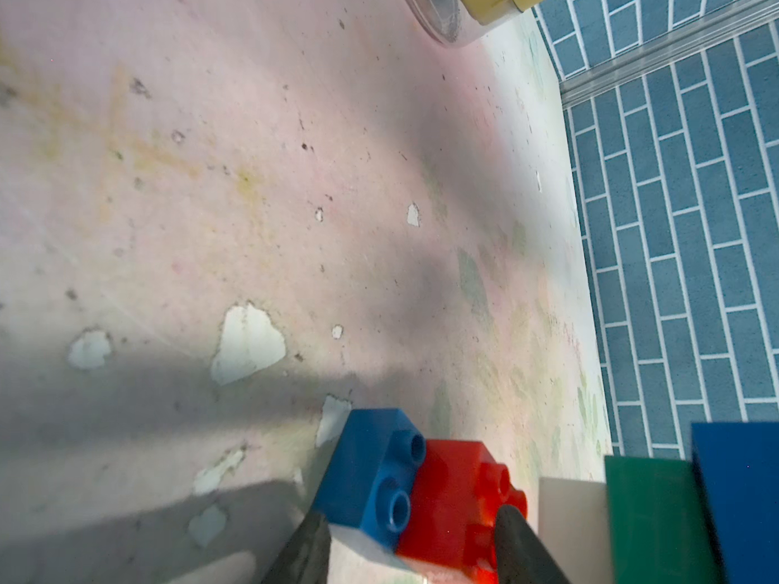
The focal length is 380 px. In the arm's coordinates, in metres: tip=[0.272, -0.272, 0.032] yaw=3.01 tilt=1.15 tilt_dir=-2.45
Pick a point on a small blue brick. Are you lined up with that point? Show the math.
Small blue brick: at (364, 491)
Where the gripper would land if lowered vertically: (411, 512)
Offset right in the image ~ -0.009 m
Offset up in the image ~ 0.005 m
Image right, in the arm's axes = (cos(yaw), sin(yaw)) = (cos(3.01), sin(3.01)) = (-0.991, 0.131)
Image up, in the arm's axes = (-sin(yaw), cos(yaw)) = (-0.131, -0.991)
Move = offset right * image right + offset up * image up = -0.009 * (-0.991, 0.131) + 0.005 * (-0.131, -0.991) = (0.008, -0.006) m
Target = tip + move = (0.272, -0.272) + (0.008, -0.006) = (0.280, -0.278) m
Length of the move = sqrt(0.008**2 + (-0.006)**2) = 0.010 m
Lined up (within 0.02 m)? 0.010 < 0.02, so yes
